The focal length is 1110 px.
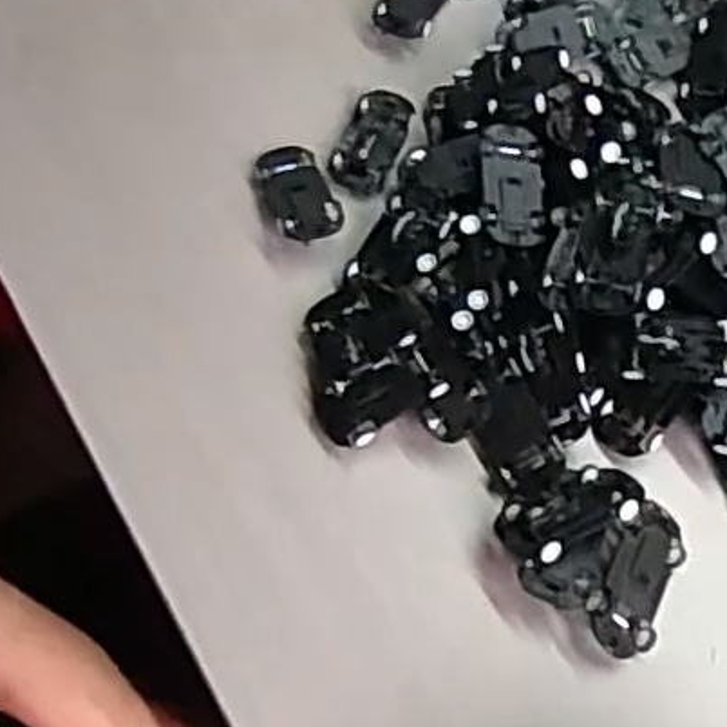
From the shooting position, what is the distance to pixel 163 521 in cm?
48.2

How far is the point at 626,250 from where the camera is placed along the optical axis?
490 millimetres

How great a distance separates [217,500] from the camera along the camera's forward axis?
486 mm

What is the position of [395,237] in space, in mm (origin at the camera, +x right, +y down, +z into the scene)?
(15, -60, 526)

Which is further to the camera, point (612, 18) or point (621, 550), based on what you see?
point (612, 18)

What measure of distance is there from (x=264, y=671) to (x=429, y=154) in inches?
9.91

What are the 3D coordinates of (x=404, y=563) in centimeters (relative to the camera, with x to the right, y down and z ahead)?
(1.7, 8.3, 47.5)

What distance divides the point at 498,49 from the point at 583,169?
9.6 centimetres

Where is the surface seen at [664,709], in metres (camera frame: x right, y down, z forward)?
(0.122, 0.139, 0.463)

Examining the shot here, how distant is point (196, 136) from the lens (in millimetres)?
554

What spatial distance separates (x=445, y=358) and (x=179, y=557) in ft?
0.460

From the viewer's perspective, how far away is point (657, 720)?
46.1 centimetres

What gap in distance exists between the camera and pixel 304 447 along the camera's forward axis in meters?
0.493

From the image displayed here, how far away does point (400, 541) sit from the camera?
1.571ft

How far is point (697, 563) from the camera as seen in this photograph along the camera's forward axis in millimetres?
487

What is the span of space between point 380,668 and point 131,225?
23.7 cm

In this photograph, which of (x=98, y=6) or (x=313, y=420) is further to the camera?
(x=98, y=6)

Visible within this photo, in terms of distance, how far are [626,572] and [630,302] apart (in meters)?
0.114

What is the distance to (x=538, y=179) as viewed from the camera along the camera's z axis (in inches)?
21.02

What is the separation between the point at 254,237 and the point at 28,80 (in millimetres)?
147

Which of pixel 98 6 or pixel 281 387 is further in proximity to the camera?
pixel 98 6
